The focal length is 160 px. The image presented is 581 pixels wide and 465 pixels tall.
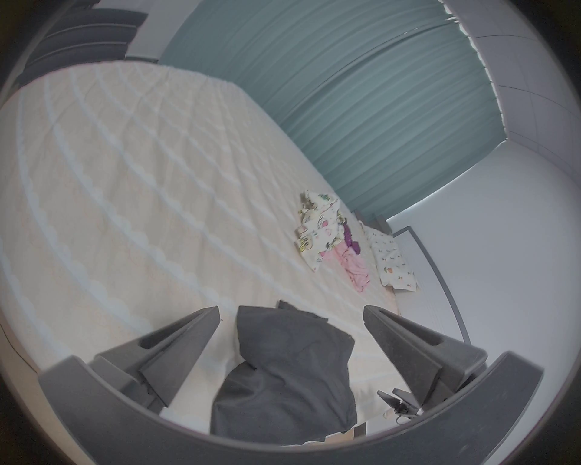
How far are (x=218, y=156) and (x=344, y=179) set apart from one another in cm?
151.5

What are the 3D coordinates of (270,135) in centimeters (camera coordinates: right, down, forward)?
(-9.9, -49.9, 72.5)

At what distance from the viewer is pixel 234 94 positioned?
2.201ft

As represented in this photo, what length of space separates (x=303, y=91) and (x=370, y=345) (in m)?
1.748

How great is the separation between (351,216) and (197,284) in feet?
4.326

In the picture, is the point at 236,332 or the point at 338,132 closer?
the point at 236,332

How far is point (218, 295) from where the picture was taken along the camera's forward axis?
193 mm

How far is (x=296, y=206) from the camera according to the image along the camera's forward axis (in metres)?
0.524

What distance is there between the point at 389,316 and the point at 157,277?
219mm

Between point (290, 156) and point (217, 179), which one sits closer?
point (217, 179)

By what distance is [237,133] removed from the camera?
456 mm

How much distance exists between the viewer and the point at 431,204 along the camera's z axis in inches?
54.68

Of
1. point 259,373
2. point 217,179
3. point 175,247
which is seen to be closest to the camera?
point 259,373

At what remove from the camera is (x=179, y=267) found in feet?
0.558

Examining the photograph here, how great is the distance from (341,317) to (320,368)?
0.202 metres

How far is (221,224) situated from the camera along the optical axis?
0.829 feet

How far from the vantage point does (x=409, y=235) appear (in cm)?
138.3

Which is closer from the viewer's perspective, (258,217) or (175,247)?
(175,247)

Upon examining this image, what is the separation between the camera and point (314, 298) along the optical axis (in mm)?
354

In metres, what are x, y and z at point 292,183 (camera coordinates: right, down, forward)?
(0.011, -0.194, 0.605)

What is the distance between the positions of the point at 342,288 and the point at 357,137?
1428mm

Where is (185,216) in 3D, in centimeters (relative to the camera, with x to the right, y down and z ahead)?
(-15.4, -2.5, 20.7)

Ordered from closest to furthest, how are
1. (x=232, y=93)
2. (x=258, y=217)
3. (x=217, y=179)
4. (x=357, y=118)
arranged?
(x=217, y=179) < (x=258, y=217) < (x=232, y=93) < (x=357, y=118)
